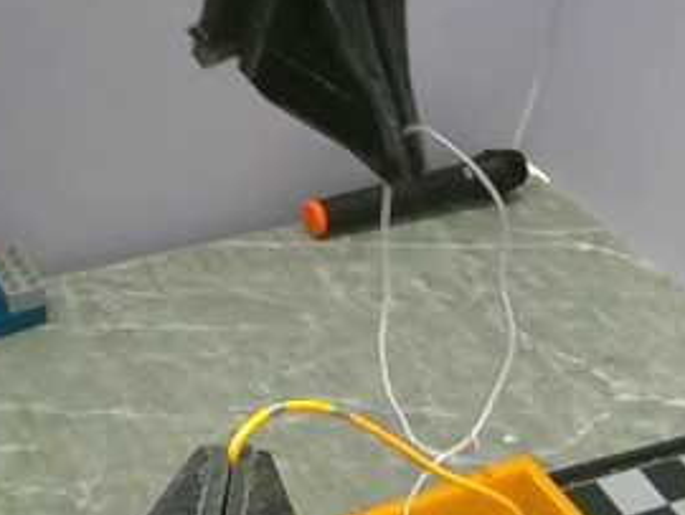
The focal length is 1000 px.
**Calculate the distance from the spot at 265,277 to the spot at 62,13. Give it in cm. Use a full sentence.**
The spot at 265,277 and the spot at 62,13 sit about 28 centimeters from each other.

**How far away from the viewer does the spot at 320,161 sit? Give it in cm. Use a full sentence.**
The depth of the spot at 320,161 is 101 centimeters.

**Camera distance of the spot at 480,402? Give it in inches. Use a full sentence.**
The estimated depth of the spot at 480,402 from the camera is 31 inches.

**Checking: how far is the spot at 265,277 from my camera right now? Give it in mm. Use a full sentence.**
Along the camera's viewing axis, the spot at 265,277 is 902 millimeters out.

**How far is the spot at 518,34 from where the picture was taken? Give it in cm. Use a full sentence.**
The spot at 518,34 is at a depth of 105 centimeters.

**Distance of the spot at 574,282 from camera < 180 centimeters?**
Yes.

